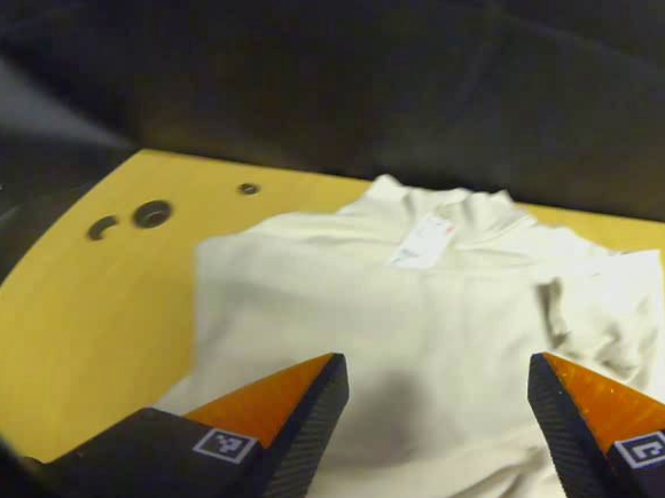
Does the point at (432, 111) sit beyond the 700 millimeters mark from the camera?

nope

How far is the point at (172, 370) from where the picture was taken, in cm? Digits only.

26.4

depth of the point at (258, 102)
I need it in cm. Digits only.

34.0

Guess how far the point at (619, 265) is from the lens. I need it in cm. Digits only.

24.2

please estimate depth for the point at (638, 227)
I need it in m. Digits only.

0.339

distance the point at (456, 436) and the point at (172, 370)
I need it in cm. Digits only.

21.8

